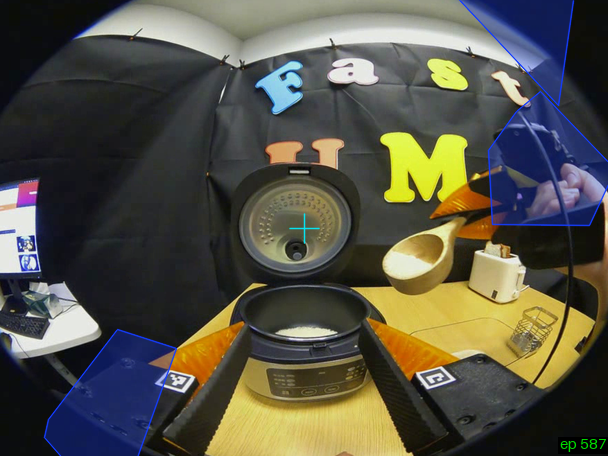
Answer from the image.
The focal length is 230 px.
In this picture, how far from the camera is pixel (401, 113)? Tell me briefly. Depth: 0.652 metres.
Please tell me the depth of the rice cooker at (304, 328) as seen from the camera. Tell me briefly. 0.390 metres, roughly.
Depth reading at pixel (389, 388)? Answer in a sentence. It's 0.070 metres away.
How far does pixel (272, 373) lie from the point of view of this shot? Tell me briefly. Roughly 0.180 metres from the viewpoint.
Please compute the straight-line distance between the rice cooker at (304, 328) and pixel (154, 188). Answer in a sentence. I'd say 0.754 metres.
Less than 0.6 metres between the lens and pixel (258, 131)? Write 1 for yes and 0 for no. 0
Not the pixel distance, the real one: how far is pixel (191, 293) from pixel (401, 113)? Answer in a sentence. I get 1.165 metres.
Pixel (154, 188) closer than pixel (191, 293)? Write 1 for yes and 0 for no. 1
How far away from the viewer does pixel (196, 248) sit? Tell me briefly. About 0.840 metres.
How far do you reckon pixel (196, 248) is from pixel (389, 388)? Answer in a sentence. They're about 0.913 metres apart.
